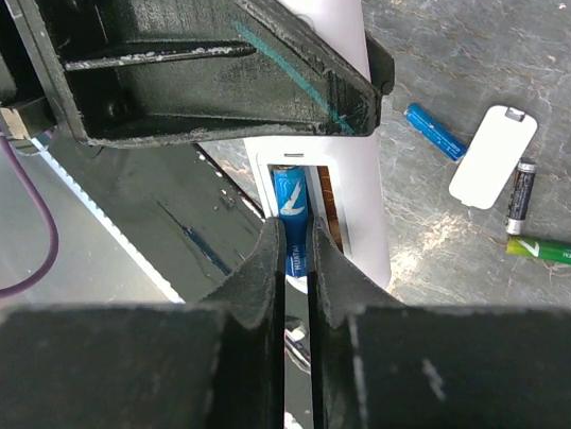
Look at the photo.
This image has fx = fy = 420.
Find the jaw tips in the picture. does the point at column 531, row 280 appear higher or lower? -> lower
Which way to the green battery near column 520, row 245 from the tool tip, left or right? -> right
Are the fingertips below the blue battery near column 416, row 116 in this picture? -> yes
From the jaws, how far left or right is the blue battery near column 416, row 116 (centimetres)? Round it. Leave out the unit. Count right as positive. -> 7
